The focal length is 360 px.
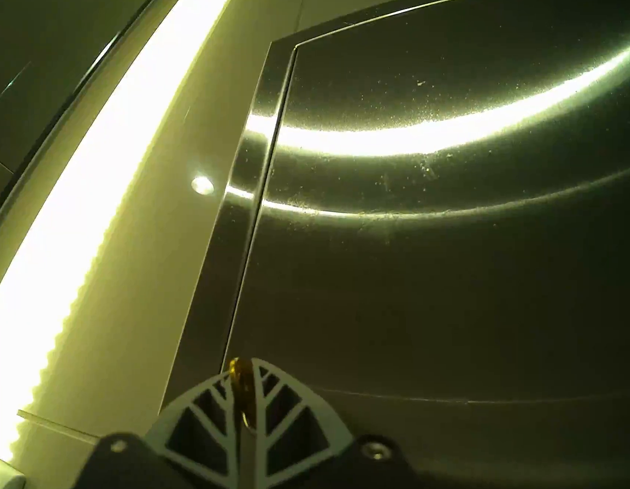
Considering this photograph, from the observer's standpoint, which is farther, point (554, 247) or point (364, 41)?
point (364, 41)

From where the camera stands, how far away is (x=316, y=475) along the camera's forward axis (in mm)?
64

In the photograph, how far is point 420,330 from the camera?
0.118 metres

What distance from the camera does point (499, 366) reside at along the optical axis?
0.340ft

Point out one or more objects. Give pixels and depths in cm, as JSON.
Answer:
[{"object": "key", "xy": [237, 377], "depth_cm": 11.2}]

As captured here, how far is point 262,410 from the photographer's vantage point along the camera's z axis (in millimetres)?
93

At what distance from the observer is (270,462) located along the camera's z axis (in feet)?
0.244

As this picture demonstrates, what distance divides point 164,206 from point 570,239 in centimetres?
21.4

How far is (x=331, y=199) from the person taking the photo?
0.167 m

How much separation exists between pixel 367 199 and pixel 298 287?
4.8cm

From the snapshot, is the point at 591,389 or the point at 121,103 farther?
the point at 121,103

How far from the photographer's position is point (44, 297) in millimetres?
208

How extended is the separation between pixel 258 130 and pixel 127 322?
0.139 m

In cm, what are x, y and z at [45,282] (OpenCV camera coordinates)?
(-18.3, 2.4, 21.2)

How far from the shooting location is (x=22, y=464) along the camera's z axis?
14.9 centimetres

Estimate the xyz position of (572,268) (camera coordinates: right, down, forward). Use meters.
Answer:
(0.080, 0.006, 0.112)

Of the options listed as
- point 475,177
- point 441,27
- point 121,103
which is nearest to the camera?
point 475,177

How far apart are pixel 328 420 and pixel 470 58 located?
7.39 inches
